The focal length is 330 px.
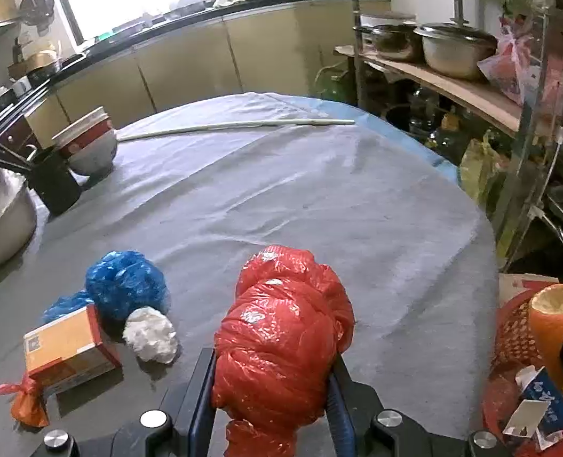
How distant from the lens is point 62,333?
0.226 m

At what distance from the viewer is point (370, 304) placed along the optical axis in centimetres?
26.4

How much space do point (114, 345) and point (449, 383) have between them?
0.291 meters

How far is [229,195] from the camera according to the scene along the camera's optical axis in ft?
1.332

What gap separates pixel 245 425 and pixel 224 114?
60.6 cm

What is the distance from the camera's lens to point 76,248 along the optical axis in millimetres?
393

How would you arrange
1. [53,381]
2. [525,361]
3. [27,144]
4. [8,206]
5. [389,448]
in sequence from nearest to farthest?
[389,448], [53,381], [525,361], [8,206], [27,144]

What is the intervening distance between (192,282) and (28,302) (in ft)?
0.832

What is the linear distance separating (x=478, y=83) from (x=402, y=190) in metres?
0.571

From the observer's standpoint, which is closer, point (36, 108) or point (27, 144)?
point (27, 144)

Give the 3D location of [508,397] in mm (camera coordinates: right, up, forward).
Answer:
(309, -210, 316)

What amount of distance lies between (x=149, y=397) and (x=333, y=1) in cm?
169.2

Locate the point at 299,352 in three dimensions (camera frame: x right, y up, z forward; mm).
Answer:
(6, -37, 93)

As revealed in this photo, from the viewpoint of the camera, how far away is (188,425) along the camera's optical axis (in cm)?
7.1

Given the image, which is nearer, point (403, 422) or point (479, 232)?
point (403, 422)

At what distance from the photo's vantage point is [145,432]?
0.064 meters

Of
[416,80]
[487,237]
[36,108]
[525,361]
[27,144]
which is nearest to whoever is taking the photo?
[487,237]

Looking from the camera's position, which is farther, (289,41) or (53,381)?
(289,41)

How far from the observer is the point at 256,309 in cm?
10.4

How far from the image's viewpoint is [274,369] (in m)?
0.089

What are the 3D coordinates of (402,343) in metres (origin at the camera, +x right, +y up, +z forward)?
(0.095, -0.087, 0.231)

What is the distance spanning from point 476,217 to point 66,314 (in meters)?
0.420

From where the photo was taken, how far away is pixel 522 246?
28.49 inches
